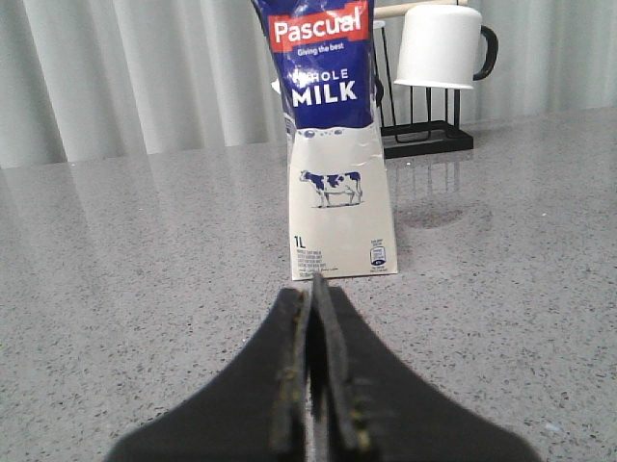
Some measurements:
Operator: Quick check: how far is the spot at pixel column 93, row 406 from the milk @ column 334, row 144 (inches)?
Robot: About 7.4 inches
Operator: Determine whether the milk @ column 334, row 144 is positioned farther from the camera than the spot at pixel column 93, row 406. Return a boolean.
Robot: True
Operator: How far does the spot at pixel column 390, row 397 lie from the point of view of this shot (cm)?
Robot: About 7.0 centimetres
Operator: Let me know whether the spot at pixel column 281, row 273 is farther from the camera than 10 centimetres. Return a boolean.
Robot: True
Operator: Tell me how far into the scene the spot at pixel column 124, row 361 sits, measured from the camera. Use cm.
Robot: About 27.0 centimetres
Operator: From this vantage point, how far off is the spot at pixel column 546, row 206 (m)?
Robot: About 0.410 metres
